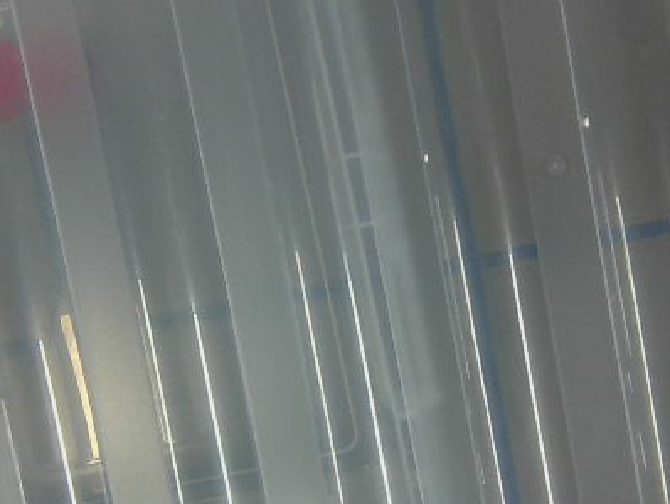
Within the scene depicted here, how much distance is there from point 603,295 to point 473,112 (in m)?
0.14

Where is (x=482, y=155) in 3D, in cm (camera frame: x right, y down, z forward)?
(9.1, -5.9, 47.8)

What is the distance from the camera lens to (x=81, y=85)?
484 millimetres

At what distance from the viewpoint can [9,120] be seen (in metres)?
0.49

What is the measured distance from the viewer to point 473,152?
47.8 centimetres

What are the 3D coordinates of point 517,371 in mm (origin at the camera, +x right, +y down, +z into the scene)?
(114, 75, 485)

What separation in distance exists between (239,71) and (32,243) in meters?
0.17

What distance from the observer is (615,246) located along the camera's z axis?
47.7 cm

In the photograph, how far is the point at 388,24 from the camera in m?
0.48

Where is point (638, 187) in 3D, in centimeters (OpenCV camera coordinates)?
(18.8, -4.0, 47.4)

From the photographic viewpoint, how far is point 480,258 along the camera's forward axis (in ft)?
1.58

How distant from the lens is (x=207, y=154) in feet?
1.58

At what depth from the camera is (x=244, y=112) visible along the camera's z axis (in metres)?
0.48

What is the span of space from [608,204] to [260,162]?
0.710 ft

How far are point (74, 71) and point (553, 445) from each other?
374mm

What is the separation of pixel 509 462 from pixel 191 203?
0.840ft

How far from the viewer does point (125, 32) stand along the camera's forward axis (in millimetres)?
481

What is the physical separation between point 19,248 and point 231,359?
0.15 metres
